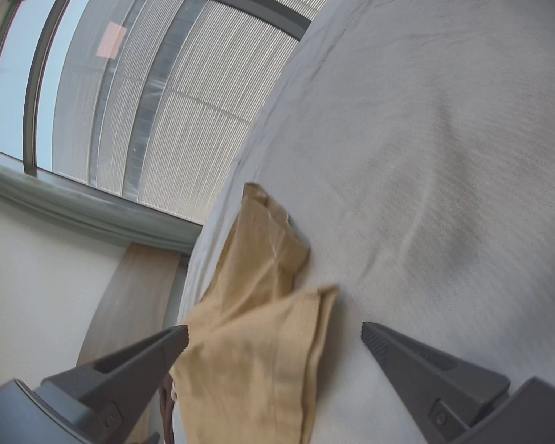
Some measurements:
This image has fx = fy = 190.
The estimated depth of the spot at column 228, row 96 from the camera is 92.6cm.
The spot at column 313, row 268 lies at a distance from the spot at column 228, row 96 of about 112.9cm.
Between the spot at column 394, row 92 and the spot at column 403, row 275, the nearer to the camera turns out to be the spot at column 403, row 275.
Measured point to point, the spot at column 403, row 275 and the spot at column 245, row 279 are 13.6cm apart.
The direct distance between the spot at column 282, row 162 and the spot at column 394, row 92 works out to 16.3cm.
